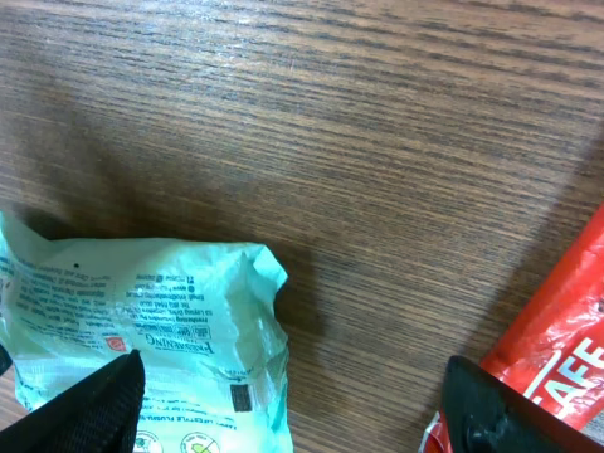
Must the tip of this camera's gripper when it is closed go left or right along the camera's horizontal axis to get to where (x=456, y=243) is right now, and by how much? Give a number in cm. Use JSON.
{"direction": "right", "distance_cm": 4.2}

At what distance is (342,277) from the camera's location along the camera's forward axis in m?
0.118

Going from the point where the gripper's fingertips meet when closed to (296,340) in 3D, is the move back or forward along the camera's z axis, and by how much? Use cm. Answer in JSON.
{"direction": "forward", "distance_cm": 3.7}

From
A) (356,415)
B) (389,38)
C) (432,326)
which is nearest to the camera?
(389,38)

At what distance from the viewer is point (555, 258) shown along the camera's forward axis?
9.9cm

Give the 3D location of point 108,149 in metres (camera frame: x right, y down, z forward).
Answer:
(-0.061, -0.024, 0.127)

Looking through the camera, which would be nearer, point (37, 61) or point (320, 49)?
point (320, 49)

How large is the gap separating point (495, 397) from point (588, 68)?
0.068 m

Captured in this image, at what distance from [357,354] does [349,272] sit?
1.12 inches

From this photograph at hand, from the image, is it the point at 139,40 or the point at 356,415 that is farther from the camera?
the point at 356,415

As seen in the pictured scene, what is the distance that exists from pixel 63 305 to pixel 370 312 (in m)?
0.093

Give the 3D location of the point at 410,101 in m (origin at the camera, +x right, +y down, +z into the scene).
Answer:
(0.025, -0.029, 0.095)

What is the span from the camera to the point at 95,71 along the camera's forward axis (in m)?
0.118

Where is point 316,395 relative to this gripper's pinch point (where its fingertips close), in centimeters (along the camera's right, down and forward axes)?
(0.7, 2.3, 4.4)

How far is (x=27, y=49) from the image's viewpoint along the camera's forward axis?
0.122 m

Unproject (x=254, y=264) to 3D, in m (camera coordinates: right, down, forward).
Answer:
(-0.013, 0.011, 0.115)

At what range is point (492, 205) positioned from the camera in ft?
0.323

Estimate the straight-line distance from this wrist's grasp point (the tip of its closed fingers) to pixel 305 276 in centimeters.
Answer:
3.4

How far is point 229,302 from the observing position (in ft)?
0.361

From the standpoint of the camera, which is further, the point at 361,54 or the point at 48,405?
the point at 361,54

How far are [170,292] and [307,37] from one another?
0.246 ft

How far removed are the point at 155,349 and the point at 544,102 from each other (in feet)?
0.387

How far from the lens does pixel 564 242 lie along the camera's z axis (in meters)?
0.097

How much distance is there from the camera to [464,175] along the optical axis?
0.098 m

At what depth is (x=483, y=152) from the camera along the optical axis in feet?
0.311

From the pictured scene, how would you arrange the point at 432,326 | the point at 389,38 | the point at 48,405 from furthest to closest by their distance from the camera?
the point at 432,326 > the point at 389,38 > the point at 48,405
